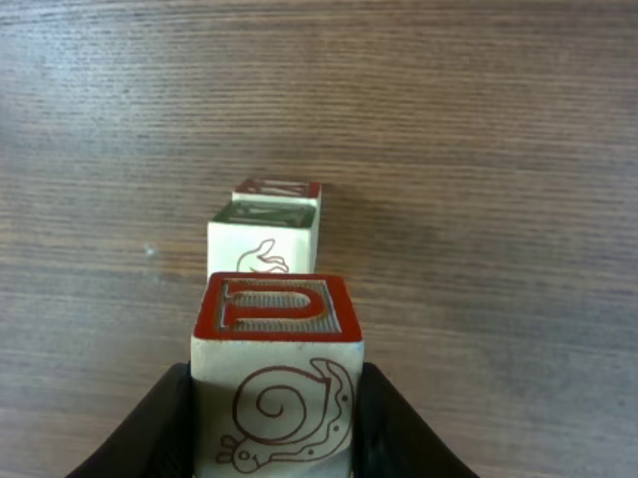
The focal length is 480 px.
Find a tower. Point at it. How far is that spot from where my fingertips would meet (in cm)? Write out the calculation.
Where the fingertips would meet: pixel (274, 386), depth ≈ 9.5 cm
Tower: pixel (264, 236), depth ≈ 13.4 cm
Forward = object depth − fingertip depth = 13.4 − 9.5 = 3.9 cm
Right of the fingertips ≈ -0.3 cm
Down from the fingertips ≈ -2.8 cm
Straight-line distance = √(forward² + right² + down²) = √(3.9² + (-0.3)² + (-2.8)²) = 4.8 cm
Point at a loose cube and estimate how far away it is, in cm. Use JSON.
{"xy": [279, 352], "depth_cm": 8.1}
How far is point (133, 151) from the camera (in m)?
0.20
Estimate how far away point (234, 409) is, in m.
0.08
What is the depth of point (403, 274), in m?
0.20
